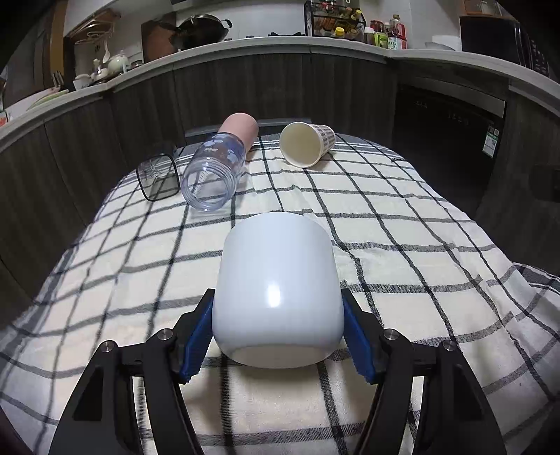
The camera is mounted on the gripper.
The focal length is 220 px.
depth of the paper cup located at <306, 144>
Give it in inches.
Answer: Around 11.6 inches
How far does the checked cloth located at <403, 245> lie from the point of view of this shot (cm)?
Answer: Around 18.4 centimeters
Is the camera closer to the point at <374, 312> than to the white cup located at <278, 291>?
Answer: No
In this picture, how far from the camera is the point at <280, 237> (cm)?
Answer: Around 10.1 centimeters
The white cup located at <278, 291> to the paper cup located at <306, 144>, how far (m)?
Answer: Around 0.269 meters
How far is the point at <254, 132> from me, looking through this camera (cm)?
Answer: Around 36.1 centimeters
